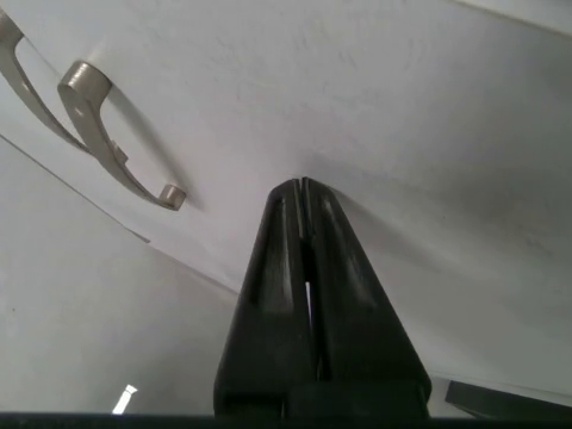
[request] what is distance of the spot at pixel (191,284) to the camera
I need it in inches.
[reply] About 37.3 inches
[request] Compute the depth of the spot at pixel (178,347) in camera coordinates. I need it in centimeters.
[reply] About 90.7 centimeters
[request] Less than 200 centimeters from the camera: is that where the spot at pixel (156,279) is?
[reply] Yes
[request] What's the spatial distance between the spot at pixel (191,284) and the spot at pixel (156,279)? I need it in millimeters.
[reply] About 95 millimeters
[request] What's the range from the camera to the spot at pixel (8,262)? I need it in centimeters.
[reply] About 100.7 centimeters
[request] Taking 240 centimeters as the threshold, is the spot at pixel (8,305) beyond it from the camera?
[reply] No
